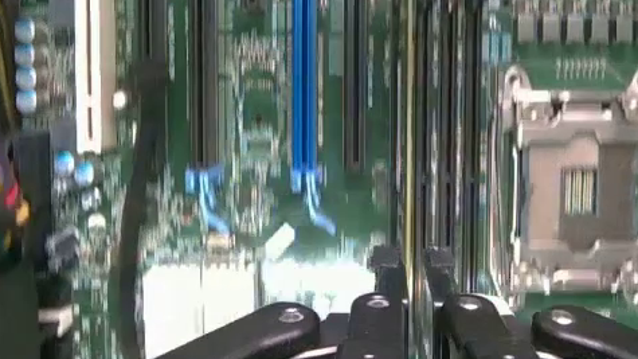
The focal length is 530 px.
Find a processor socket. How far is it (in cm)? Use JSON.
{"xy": [578, 153], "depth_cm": 22.3}
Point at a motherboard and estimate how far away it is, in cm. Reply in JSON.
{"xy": [414, 36], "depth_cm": 21.8}
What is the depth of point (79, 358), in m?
0.219
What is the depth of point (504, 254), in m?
0.223
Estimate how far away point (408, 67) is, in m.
0.219
